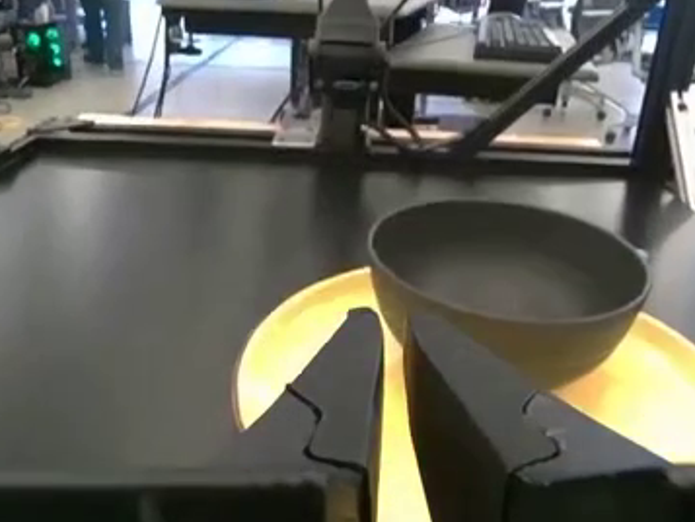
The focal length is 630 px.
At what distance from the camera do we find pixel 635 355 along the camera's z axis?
38.0cm

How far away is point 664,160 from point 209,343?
1.855ft

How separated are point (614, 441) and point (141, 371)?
35.2 centimetres

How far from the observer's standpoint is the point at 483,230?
40.9cm

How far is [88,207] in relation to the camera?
1.944 feet

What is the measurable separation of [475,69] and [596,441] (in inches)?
40.51

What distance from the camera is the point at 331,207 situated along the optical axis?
610 millimetres

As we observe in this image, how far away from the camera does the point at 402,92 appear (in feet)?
3.477

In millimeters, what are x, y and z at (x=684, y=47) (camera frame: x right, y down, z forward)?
(368, -233, 678)

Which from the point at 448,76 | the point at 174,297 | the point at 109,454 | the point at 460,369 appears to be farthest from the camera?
the point at 448,76

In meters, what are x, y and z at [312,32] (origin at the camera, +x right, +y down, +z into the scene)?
(-0.061, -0.402, 1.087)

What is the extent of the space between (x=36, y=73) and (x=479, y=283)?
4.678m

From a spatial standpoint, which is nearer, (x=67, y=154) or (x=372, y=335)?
(x=372, y=335)

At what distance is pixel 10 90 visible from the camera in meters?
4.132

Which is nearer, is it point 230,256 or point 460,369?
point 460,369

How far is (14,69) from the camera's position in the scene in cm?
427.9

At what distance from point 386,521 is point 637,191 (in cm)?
54.1

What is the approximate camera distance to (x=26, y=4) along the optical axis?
4249mm

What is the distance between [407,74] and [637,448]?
104.0 cm

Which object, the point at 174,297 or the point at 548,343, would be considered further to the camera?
the point at 174,297

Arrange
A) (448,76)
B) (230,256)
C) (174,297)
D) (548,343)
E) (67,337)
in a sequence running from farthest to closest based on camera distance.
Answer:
1. (448,76)
2. (230,256)
3. (174,297)
4. (67,337)
5. (548,343)

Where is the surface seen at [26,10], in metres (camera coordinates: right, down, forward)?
(-2.240, -1.745, 4.253)

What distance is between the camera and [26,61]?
4241 millimetres
